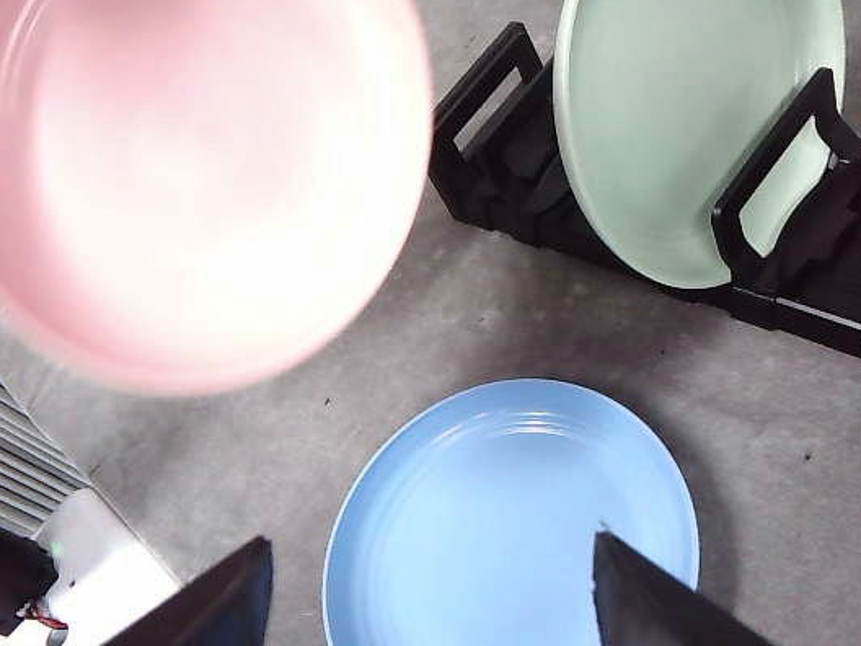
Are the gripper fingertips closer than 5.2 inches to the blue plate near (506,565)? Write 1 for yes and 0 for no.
0
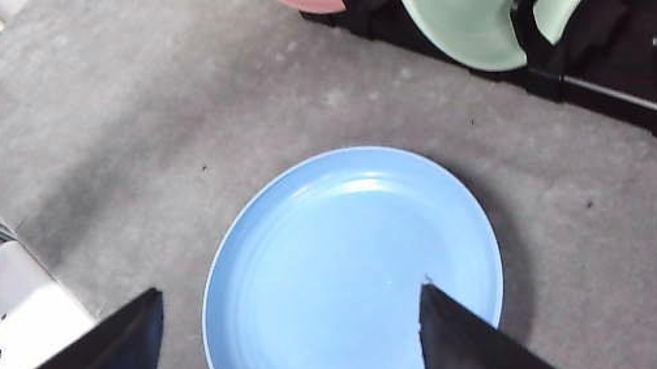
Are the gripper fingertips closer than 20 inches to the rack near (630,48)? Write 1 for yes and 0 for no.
1
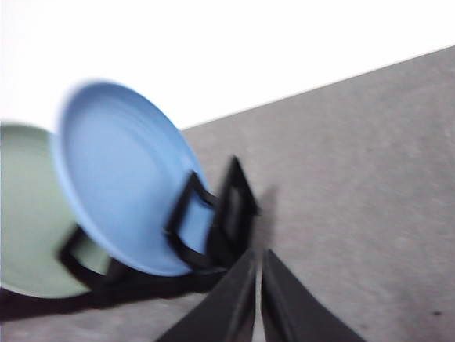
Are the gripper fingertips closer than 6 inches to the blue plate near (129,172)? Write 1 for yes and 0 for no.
0
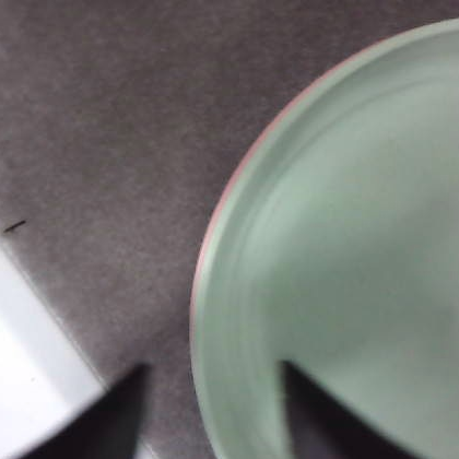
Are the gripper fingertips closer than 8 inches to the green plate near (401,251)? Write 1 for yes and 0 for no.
1
